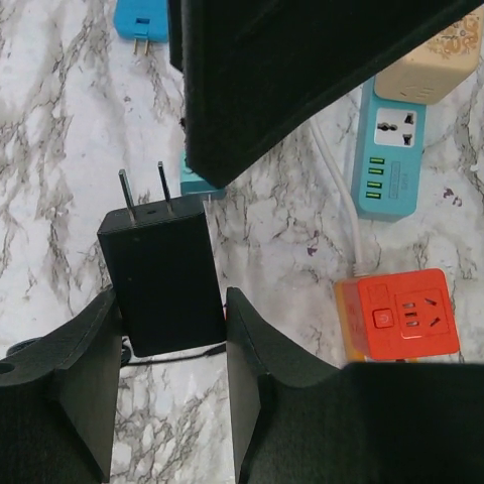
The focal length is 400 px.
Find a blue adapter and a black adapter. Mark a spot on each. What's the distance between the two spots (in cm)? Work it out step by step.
Blue adapter: pixel (390, 125), depth ≈ 34.9 cm
Black adapter: pixel (155, 244), depth ≈ 12.5 cm
Difference across the image ≈ 21.6 cm
Depth difference = 34.9 − 12.5 = 22.4 cm
Distance = √(difference across the image² + depth difference²) = √(21.6² + 22.4²) = 31.1 cm
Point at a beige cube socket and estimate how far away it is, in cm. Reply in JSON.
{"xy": [422, 78], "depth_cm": 30.5}
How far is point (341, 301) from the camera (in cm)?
34.6
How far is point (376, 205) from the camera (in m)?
0.343
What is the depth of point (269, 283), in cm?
37.7
